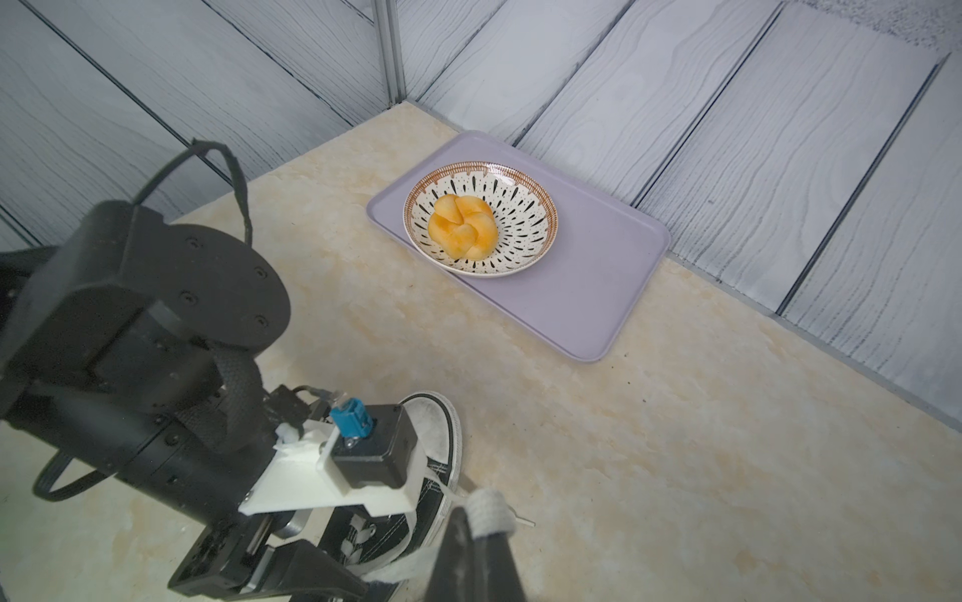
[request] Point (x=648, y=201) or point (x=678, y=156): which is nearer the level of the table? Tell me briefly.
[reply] It's point (x=648, y=201).
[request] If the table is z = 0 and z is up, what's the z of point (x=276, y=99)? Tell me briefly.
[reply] Its height is 2.1 in.
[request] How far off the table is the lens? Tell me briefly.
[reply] It's 13.6 in up.
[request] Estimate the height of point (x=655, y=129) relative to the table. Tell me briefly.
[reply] Its height is 4.3 in.
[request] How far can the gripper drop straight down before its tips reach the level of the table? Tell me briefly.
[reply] The tips are 9.4 in up.
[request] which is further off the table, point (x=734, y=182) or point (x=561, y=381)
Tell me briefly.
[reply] Point (x=734, y=182) is higher.
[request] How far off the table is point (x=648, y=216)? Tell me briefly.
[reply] Its height is 0.7 in.
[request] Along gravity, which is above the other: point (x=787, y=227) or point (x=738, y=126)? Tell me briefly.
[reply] It's point (x=738, y=126).
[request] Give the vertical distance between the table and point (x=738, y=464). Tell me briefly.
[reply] It's 0.0 in up.
